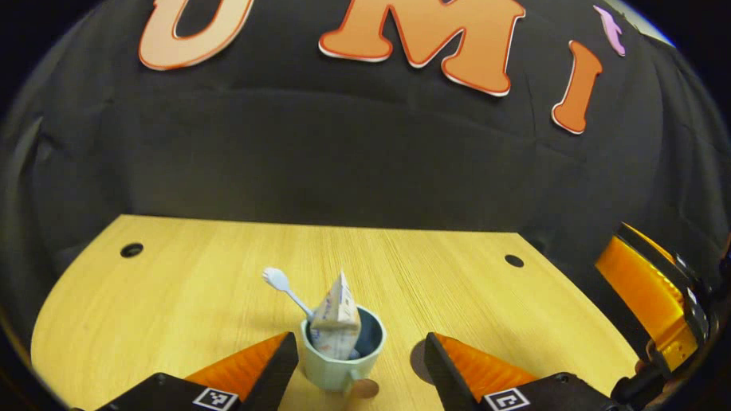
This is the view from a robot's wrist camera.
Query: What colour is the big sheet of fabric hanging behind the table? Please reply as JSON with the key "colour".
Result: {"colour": "black"}
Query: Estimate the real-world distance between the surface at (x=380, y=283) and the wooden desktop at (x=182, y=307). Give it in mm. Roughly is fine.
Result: 336 millimetres
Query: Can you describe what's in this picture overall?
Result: A light wooden table stands in front of a dark backdrop decorated with large orange letters. On the table is a pale cup holding a crumpled-looking printed packet and a white utensil with a thin handle. Gripper fingers with orange pads and black-and-white markers reach in from the bottom of the view.
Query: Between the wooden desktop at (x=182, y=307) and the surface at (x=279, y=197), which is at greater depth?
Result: the surface at (x=279, y=197)
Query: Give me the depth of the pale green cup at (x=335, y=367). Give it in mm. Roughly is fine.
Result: 183 millimetres
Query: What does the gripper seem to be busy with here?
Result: It seems to be handling the cup on the table, or the things inside it.
